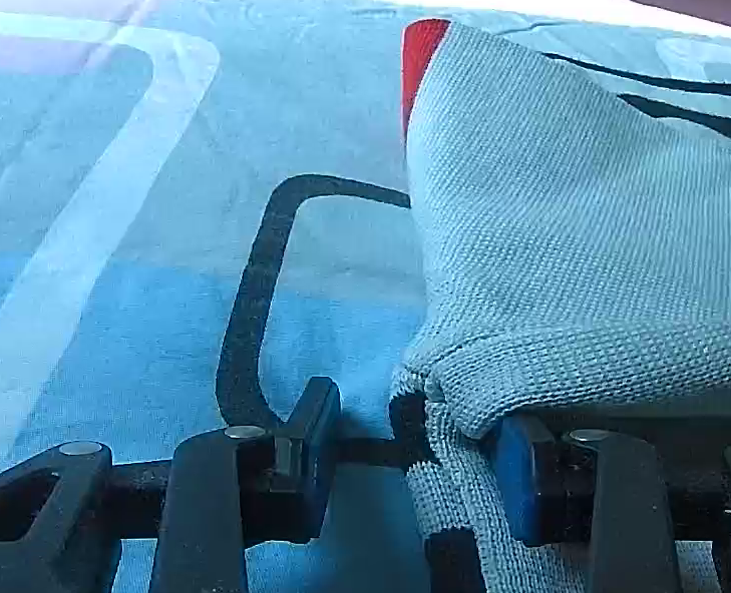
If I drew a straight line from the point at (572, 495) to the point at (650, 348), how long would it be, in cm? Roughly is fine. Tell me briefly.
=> roughly 4 cm
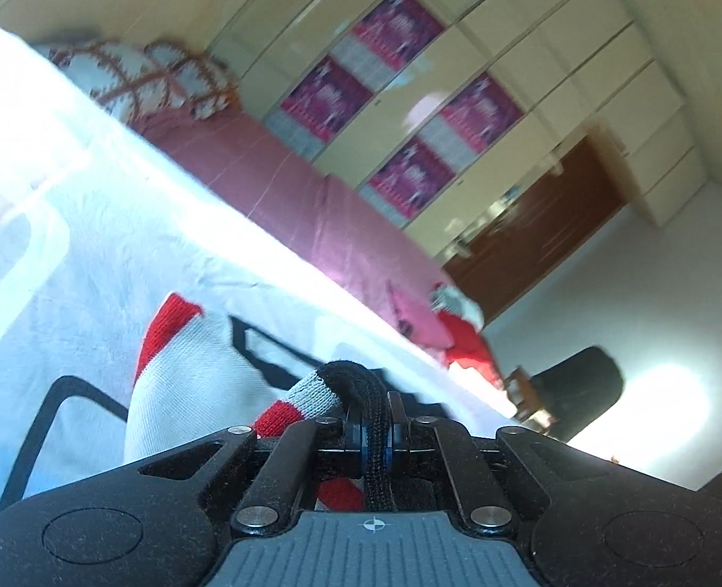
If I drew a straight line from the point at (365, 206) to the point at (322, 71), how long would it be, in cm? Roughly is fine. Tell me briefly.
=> roughly 94 cm
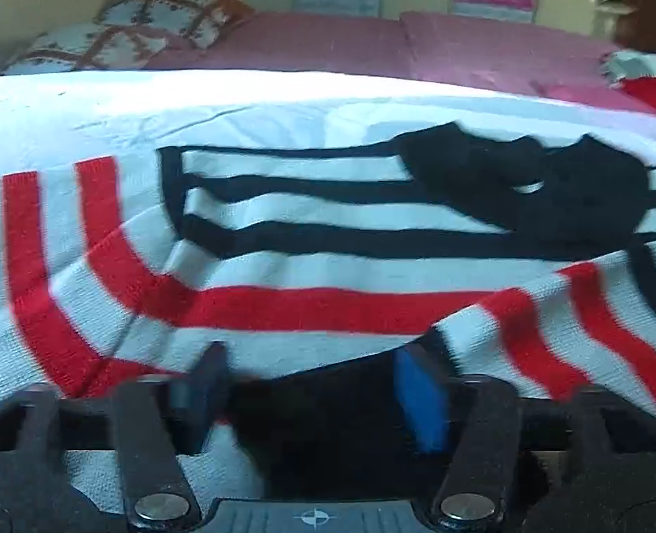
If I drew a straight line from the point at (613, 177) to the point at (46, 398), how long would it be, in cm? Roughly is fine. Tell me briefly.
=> roughly 26 cm
